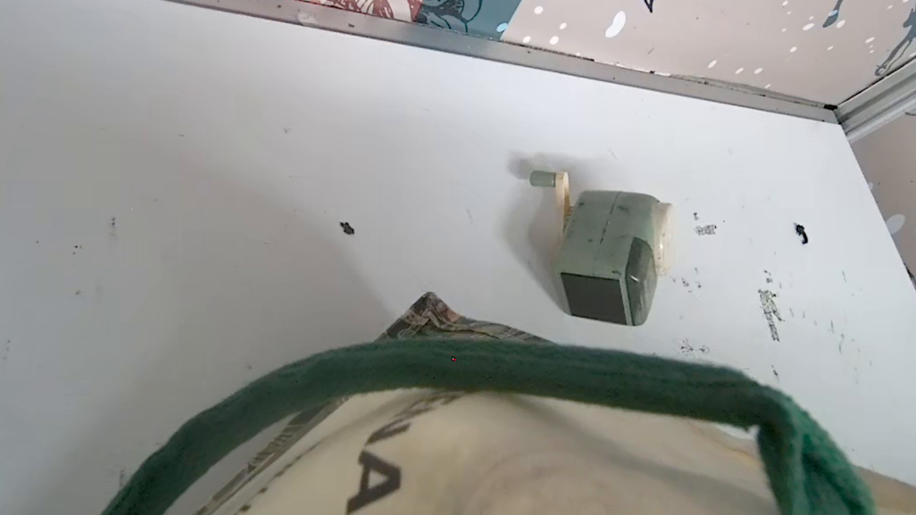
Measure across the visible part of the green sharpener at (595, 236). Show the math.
True size ≈ 8.3 cm
Endpoints: (582, 316), (604, 191)
Size in the image = √((604 - 582)² + (316 - 191)²) = 127 px
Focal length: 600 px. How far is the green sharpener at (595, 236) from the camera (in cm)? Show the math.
Depth = focal length × true size / size in the image = 600 × 8.3 / 127 = 39.2 cm
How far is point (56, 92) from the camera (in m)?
0.330
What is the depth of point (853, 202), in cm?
71.5
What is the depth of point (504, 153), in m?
0.472
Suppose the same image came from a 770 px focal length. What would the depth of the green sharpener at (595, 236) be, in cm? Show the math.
Depth = focal length × true size / size in the image = 770 × 8.3 / 127 = 50.3 cm
